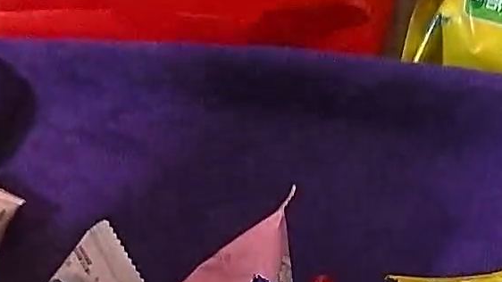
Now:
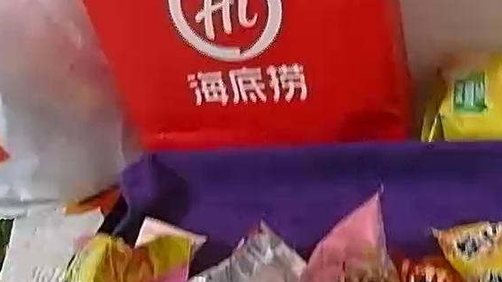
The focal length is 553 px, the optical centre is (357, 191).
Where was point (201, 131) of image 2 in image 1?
[46, 11]
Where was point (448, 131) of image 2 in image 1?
[452, 48]
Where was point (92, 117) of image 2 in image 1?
out of view
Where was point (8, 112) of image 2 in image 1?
out of view
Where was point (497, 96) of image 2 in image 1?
out of view
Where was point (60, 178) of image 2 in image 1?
out of view
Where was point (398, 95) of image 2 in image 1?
out of view
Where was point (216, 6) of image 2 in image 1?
out of view
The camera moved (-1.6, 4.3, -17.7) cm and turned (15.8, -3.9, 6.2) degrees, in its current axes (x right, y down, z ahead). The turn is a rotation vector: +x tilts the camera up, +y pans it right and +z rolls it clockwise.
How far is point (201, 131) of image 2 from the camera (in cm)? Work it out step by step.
In image 1: (46, 11)
Lens distortion: too large to triangulate
Estimated depth: about 43.6 cm
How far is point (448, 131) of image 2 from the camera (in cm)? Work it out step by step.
In image 1: (452, 48)
Lens distortion: too large to triangulate
Estimated depth: about 41.3 cm
